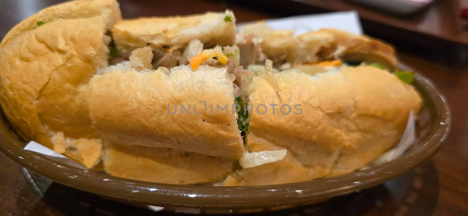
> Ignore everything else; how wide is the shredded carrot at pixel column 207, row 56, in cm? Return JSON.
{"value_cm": 0.5}
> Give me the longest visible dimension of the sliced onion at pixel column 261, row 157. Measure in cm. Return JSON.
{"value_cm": 2.6}
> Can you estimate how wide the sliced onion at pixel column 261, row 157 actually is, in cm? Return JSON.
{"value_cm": 0.7}
